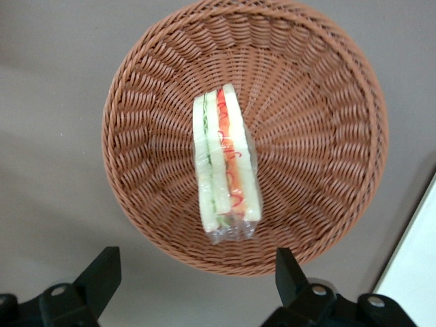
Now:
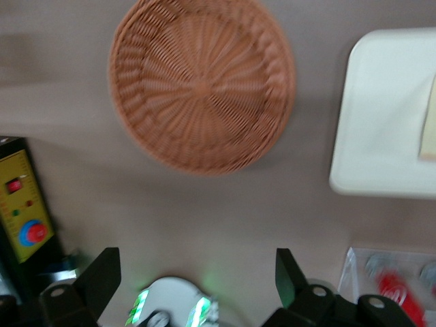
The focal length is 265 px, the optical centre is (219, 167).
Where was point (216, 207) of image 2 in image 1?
[197, 310]
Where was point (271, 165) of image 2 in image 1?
hidden
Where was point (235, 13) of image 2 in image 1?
[320, 67]
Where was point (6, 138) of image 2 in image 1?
out of view
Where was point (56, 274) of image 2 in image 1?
out of view
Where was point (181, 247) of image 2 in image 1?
out of view
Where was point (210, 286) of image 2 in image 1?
out of view
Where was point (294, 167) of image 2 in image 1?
[323, 284]
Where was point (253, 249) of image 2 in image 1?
out of view
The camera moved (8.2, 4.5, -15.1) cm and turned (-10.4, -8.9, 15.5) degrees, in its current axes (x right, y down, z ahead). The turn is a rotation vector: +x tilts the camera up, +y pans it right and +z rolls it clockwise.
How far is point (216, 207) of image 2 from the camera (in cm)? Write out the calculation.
In image 1: (197, 310)
Lens distortion: small
Without the rotation = (197, 310) rotated by (10.4, 8.9, -15.5) degrees = (268, 250)
Disparity in x = 268 − 216 = 52 px
Pixels from centre = 268 − 219 = 49 px
Depth = (focal length × move right − pixels from centre × move ahead) / disparity = (265 × 8.2 − 49 × (-15.1)) / 52 = (2173 − (-739.9)) / 52 = 2912.9 / 52 = 56.0 cm
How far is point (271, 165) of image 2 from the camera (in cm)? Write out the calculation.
In image 1: hidden, so can't triangulate
Estimated depth ≈ 50.2 cm
